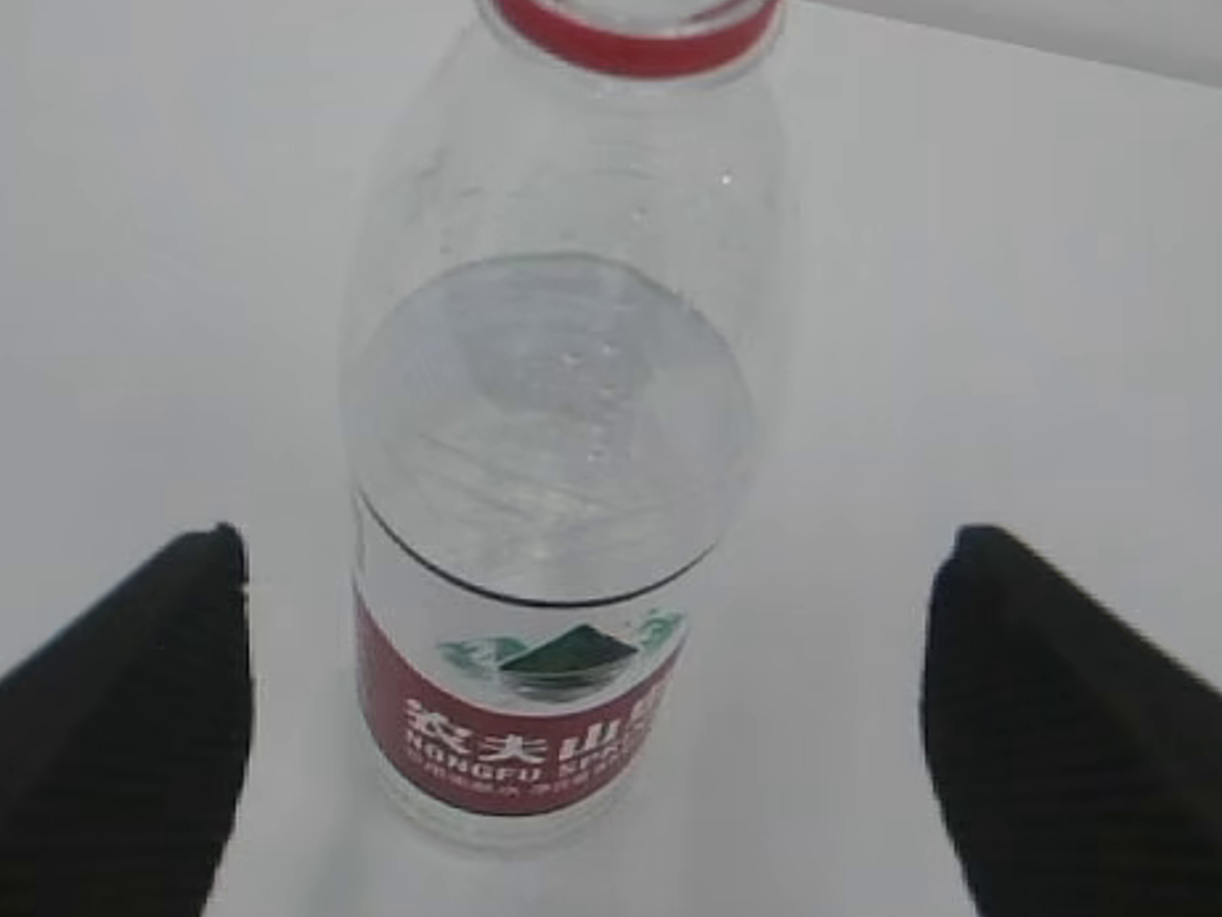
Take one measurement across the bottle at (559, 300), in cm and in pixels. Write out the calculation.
Real span ≈ 12.8 cm
Edge pixels: (357, 260), (780, 344)
Span in pixels = √((780 − 357)² + (344 − 260)²) = 431 px
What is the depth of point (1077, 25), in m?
0.491
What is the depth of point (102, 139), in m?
0.403
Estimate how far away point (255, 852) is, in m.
0.284
